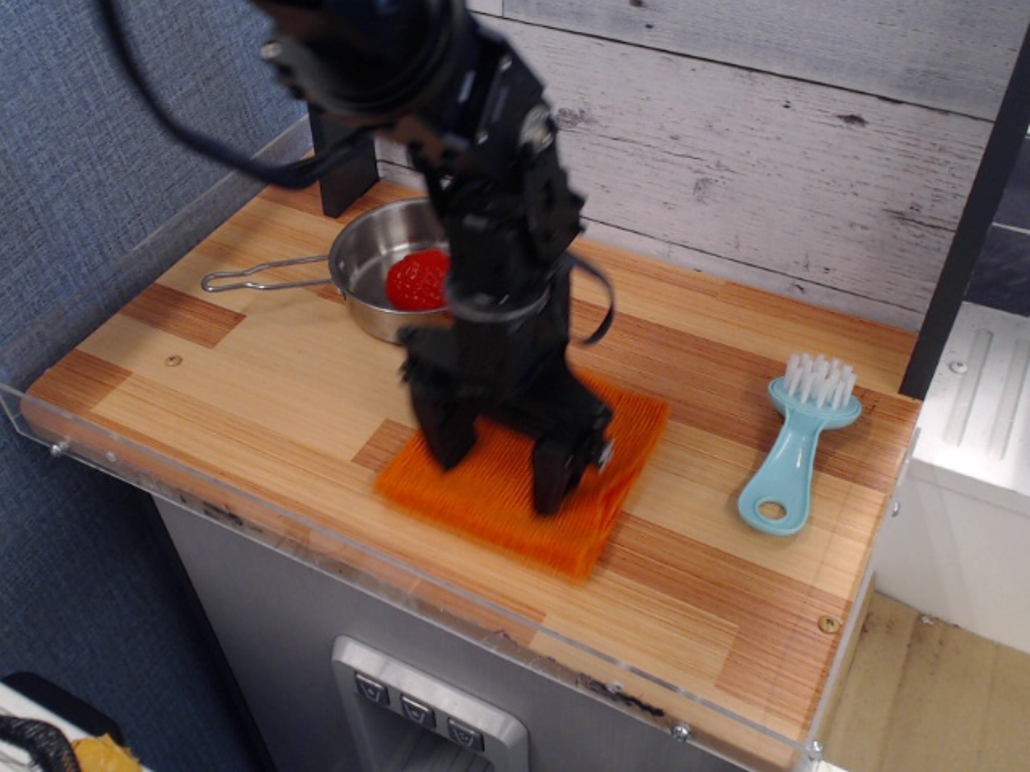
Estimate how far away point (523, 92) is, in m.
0.303
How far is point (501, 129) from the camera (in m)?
0.297
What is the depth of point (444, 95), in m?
0.274
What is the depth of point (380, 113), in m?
0.253
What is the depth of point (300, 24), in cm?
23.1
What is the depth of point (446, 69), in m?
0.247
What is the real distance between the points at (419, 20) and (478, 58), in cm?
4.6
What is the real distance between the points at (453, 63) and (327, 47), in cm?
3.1
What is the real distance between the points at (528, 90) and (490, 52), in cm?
2.0
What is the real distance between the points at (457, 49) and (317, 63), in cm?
3.6
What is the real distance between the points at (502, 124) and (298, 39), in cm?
7.4
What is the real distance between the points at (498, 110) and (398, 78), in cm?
5.4
